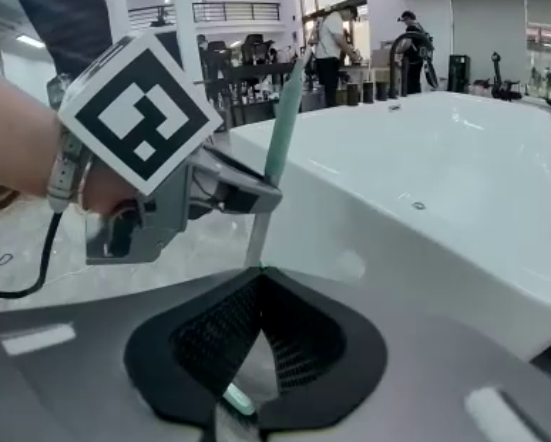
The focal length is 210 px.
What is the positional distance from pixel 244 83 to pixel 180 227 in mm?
2923

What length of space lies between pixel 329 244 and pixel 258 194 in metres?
0.16

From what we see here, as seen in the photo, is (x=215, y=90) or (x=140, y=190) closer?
(x=140, y=190)

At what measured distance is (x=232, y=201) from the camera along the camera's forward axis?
0.19m

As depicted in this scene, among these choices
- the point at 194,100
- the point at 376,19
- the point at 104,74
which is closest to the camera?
the point at 104,74

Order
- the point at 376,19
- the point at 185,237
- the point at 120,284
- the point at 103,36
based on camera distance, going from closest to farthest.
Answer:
the point at 120,284 → the point at 185,237 → the point at 103,36 → the point at 376,19

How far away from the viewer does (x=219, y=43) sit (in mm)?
2704

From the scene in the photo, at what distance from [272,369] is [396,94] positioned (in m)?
1.14

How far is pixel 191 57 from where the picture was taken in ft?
6.51

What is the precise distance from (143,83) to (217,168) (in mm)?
84

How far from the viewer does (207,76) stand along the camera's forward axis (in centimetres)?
294.5

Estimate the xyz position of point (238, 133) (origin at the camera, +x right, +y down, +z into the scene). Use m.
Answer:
(-0.095, -0.220, 0.507)

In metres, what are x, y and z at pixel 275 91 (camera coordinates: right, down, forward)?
(0.010, -1.860, 2.744)

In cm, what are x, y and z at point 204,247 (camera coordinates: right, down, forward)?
(-32.6, 12.8, 97.8)

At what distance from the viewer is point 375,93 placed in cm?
73.7

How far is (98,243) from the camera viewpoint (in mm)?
160

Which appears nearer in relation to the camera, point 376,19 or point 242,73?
point 242,73

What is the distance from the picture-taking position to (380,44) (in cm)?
405.5

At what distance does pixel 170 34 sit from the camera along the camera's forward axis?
1233mm

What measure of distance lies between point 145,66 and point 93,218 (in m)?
0.14

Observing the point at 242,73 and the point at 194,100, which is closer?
the point at 194,100

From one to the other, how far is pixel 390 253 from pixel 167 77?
0.819ft

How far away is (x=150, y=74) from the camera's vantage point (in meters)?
0.09
